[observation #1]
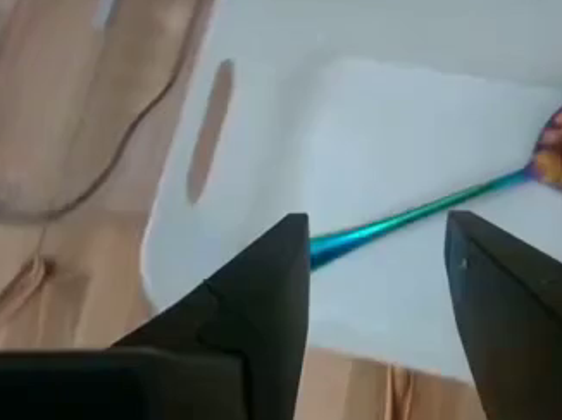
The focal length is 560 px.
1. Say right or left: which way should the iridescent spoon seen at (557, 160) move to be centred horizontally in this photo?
left
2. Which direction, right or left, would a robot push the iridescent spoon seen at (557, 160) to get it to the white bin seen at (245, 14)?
left
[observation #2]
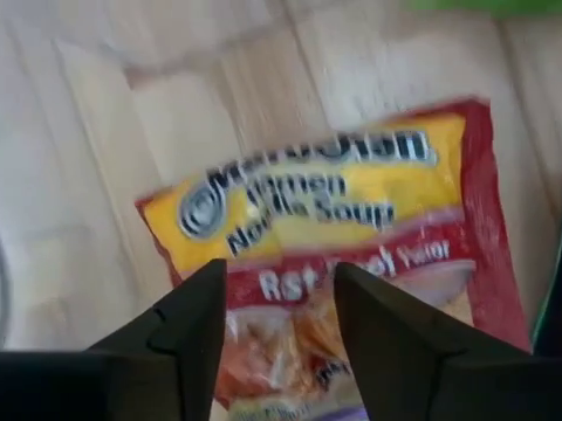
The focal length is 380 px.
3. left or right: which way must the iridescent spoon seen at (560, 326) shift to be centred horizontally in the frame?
left
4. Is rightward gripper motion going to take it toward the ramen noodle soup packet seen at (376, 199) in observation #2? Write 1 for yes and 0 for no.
1
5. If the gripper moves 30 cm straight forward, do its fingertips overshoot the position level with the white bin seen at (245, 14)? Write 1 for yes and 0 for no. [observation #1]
1
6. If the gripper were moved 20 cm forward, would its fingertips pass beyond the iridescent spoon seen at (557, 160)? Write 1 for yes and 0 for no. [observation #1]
1
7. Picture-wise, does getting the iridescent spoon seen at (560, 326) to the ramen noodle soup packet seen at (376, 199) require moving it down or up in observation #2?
up
